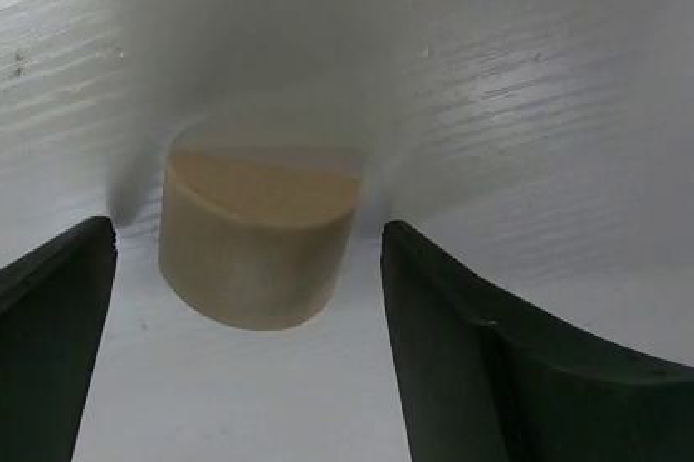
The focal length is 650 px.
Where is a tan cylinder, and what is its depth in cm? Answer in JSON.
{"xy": [253, 235], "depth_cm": 13.3}
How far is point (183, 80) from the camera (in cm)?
13.6
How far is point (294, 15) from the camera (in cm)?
12.8
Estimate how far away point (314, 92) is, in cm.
13.6
